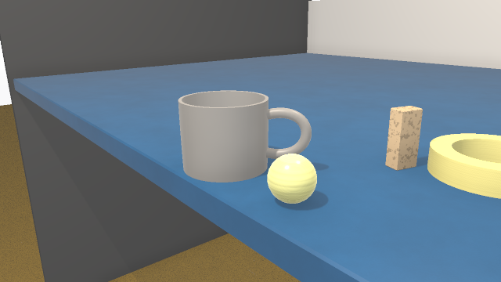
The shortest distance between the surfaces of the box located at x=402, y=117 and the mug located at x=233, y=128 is 7.9 cm.
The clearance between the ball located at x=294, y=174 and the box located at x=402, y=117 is 10.7 cm.
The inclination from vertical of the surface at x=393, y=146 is 0°.
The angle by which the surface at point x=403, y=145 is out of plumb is 0°.
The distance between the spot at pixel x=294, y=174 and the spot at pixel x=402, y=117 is 13.8 cm.
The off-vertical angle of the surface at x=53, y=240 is 0°.
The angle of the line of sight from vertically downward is 73°.
